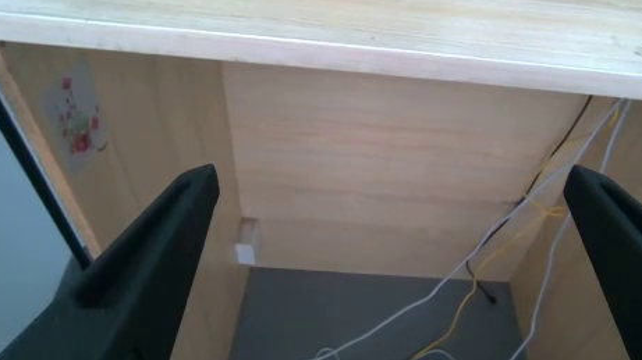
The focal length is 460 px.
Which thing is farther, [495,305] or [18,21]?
[495,305]

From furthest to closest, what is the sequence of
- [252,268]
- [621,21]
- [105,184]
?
[252,268] → [105,184] → [621,21]

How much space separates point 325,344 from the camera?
1140 millimetres

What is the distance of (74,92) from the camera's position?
0.41 meters

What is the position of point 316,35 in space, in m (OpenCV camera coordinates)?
(-0.002, -0.084, 0.273)

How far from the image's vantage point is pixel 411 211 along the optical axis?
108.7 centimetres

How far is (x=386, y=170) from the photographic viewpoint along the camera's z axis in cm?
100.2

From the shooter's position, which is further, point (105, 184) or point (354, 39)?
point (105, 184)

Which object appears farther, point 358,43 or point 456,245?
point 456,245

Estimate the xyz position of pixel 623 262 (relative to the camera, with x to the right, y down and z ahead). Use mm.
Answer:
(70, 19, 100)

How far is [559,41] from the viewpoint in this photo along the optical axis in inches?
11.43

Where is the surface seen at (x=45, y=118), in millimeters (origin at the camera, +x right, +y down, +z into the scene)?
(-209, -46, 370)

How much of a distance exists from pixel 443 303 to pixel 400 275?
0.14 m

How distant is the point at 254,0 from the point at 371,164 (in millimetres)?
711

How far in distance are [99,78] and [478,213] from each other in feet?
2.86

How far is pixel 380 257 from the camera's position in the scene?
121.5cm

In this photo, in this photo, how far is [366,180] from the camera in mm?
1025

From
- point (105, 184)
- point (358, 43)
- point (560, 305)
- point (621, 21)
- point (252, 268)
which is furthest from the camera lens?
point (252, 268)

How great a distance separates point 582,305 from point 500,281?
353 millimetres

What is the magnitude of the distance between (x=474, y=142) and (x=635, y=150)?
0.29 metres

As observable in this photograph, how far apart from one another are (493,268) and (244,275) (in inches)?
26.27

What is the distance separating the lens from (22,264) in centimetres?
114.7

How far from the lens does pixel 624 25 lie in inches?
12.55
